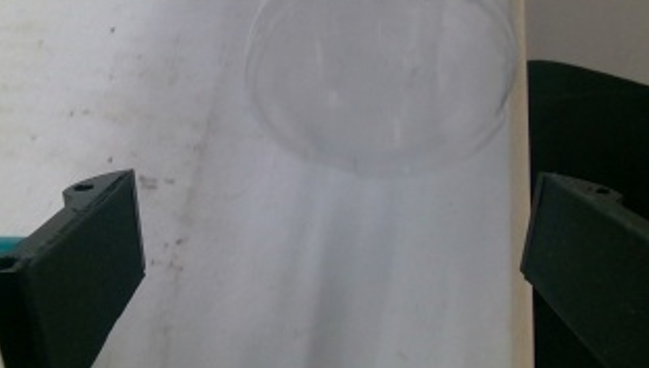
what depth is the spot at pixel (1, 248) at About 7.5 cm
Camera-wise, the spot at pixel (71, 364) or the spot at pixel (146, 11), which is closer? The spot at pixel (71, 364)
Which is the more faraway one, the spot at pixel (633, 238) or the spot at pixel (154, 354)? The spot at pixel (154, 354)
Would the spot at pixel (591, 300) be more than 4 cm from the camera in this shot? Yes
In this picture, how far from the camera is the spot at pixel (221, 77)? About 21.5 cm
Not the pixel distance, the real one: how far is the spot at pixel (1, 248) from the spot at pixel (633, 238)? About 10.8 cm
